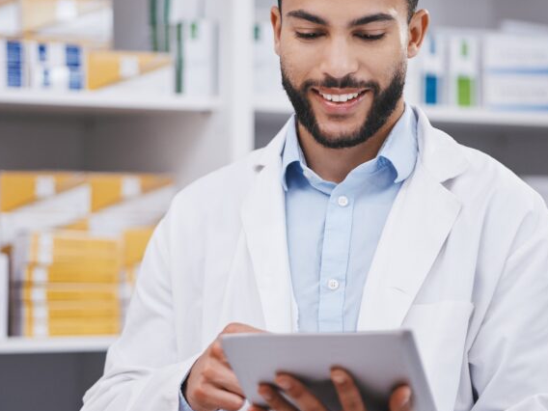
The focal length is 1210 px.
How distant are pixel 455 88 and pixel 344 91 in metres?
1.46

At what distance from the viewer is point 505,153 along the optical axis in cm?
364

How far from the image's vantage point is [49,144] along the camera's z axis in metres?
3.20

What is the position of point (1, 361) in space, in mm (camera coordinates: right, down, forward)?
(-698, 399, 3129)

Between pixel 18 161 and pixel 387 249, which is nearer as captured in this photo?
pixel 387 249

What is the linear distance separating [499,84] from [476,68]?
7cm

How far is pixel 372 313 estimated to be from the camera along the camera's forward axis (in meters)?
1.65

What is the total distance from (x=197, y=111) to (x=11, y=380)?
89 centimetres

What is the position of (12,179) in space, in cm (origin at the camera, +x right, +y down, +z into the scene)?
(-58, -6, 271)

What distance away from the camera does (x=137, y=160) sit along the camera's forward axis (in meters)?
3.09

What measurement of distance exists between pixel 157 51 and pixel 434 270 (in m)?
1.33

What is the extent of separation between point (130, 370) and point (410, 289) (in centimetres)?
42

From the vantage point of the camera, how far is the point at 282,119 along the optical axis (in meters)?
3.04

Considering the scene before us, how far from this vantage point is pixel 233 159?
8.90 feet

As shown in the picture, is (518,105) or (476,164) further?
(518,105)

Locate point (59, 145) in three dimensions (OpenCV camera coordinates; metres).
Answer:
(-0.57, -0.16, 3.21)

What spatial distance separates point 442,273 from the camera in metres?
1.68

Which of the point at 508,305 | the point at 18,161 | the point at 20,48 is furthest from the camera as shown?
the point at 18,161

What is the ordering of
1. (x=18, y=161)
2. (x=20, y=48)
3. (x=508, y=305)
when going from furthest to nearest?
(x=18, y=161) > (x=20, y=48) > (x=508, y=305)

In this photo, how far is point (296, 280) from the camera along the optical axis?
1.75 meters

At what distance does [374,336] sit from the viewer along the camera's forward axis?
1.21 metres

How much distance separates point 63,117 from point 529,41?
47.9 inches

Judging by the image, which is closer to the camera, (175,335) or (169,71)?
(175,335)
